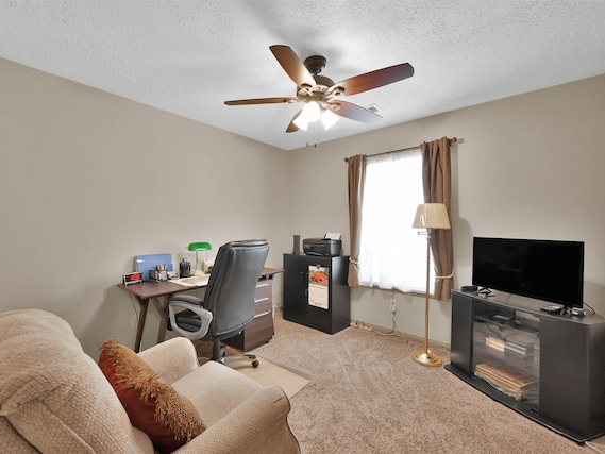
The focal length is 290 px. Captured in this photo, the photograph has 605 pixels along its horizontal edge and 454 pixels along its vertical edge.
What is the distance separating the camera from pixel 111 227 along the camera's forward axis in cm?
256

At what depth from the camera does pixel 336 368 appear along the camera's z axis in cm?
261

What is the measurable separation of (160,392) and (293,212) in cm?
357

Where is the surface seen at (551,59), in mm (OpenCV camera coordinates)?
(1758, -1191, 2132)

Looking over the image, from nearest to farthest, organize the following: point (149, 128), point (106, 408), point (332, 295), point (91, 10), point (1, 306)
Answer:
point (106, 408), point (91, 10), point (1, 306), point (149, 128), point (332, 295)

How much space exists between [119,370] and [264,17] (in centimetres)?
188

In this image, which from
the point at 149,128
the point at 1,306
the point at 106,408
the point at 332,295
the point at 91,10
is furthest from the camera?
the point at 332,295

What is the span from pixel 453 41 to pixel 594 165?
5.09 ft

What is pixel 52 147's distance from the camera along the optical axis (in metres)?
2.22

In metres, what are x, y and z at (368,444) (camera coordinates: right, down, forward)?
(0.39, 1.29, 1.72)

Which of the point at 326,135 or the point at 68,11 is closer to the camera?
the point at 68,11

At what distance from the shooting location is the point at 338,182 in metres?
3.88

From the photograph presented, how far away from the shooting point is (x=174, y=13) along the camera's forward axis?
1607mm

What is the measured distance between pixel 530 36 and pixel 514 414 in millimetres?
2474

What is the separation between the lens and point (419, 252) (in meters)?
3.18

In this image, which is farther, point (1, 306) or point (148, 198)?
point (148, 198)

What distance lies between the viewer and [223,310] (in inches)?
86.1

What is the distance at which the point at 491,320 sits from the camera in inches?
94.4

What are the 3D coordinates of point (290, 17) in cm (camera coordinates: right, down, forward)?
(-7, -120, 165)

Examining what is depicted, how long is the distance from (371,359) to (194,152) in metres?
2.86

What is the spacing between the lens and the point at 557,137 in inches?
98.9

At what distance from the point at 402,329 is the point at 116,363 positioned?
9.90ft

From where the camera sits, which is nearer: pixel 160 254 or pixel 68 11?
pixel 68 11
